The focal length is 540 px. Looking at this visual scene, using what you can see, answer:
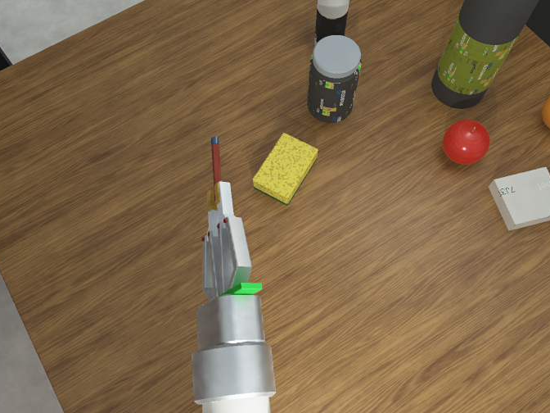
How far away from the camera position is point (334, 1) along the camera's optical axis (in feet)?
2.73

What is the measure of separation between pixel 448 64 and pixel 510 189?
0.21 meters

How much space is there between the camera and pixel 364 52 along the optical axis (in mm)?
935

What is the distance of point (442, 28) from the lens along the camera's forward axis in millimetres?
953

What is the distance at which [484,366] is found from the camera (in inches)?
28.48

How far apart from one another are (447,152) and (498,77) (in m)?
0.20

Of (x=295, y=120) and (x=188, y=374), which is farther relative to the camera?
(x=295, y=120)

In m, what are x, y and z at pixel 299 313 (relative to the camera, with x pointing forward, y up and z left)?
(0.756, -0.150, -0.035)

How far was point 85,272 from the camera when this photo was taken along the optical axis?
785 mm

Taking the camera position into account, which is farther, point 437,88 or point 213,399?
point 437,88

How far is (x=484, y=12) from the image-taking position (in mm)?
703

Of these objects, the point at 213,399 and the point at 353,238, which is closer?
the point at 213,399

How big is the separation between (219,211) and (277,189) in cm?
27.9

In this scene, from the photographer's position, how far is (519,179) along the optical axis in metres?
0.80

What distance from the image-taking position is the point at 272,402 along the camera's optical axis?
27.92 inches

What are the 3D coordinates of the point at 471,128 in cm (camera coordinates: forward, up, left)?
(79.8, 11.5, -28.9)

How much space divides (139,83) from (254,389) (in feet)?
2.07
